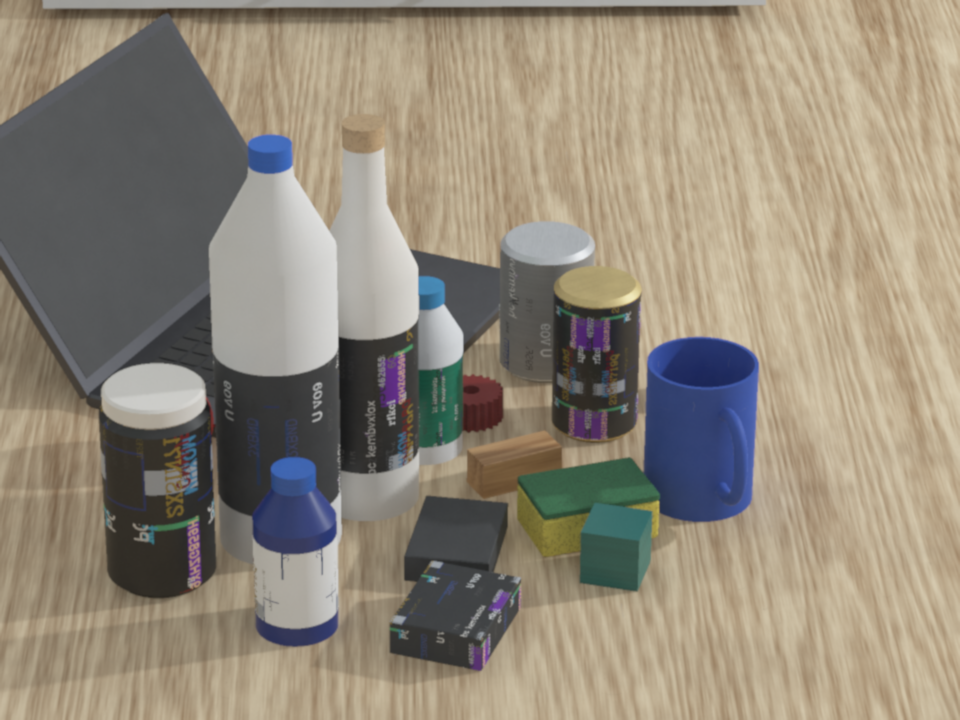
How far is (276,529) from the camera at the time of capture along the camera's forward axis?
2.164 m

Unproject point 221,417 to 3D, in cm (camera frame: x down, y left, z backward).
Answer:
(4.0, 18.2, -226.0)

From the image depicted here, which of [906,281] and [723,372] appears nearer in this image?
[723,372]

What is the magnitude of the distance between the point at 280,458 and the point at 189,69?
0.577 meters

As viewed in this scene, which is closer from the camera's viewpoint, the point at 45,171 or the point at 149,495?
the point at 149,495

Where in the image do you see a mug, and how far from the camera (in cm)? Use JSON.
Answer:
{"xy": [701, 427], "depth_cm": 231.4}

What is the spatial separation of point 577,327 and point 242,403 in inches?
11.73

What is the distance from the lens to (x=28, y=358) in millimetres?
2569

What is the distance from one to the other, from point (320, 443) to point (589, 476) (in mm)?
207

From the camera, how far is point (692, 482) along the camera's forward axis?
2.336 meters

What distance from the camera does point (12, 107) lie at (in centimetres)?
300.8

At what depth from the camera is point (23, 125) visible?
253.7cm

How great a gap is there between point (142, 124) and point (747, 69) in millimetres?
703

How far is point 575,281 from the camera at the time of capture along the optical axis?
2424 millimetres

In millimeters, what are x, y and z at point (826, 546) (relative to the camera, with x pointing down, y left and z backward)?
(135, -250, -2322)

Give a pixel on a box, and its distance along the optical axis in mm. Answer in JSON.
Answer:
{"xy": [455, 615], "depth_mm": 2189}

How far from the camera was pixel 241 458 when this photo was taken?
2.259 metres

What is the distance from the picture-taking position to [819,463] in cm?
242.8

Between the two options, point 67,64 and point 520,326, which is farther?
point 67,64
